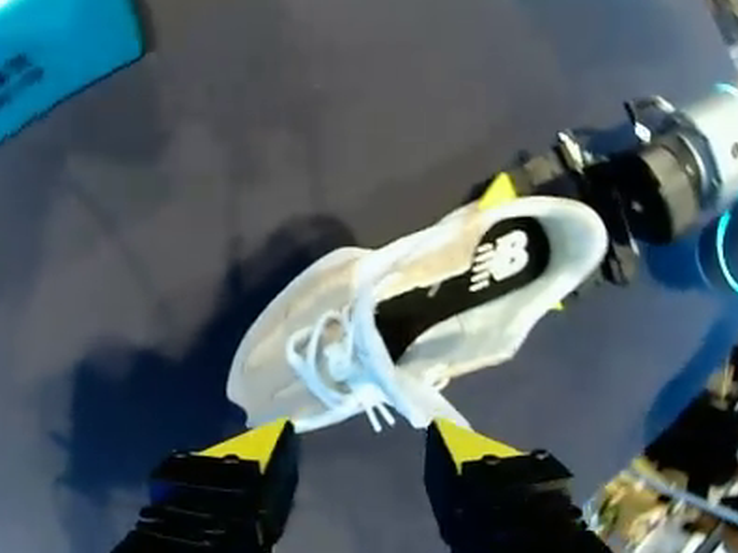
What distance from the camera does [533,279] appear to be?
299 millimetres

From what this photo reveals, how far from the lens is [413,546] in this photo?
1.107 ft

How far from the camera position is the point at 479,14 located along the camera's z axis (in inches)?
13.37

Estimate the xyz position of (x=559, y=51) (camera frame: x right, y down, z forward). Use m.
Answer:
(0.220, -0.258, 0.363)

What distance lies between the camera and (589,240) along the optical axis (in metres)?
0.239

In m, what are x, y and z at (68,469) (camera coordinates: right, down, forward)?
(-0.287, 0.187, 0.262)

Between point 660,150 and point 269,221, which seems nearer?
point 660,150

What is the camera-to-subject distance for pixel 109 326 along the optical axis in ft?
0.901

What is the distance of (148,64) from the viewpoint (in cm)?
27.2

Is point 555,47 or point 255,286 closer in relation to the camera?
point 255,286

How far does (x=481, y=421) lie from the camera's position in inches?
13.69

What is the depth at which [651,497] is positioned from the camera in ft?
4.182

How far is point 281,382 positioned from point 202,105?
0.229 metres

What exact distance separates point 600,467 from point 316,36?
1.870 feet

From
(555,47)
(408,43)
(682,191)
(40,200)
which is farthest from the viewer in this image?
(555,47)

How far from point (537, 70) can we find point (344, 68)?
0.691 ft

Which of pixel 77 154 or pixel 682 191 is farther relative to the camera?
pixel 77 154

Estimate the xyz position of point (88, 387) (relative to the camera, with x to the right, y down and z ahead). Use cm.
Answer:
(-24.2, 9.8, 27.0)

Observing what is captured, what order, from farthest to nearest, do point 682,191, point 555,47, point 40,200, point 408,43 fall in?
point 555,47 → point 408,43 → point 40,200 → point 682,191

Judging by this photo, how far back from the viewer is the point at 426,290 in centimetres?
29.2

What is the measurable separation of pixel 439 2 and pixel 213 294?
1.163 ft

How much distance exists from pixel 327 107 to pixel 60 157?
0.803 feet

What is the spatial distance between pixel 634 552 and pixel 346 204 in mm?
1978
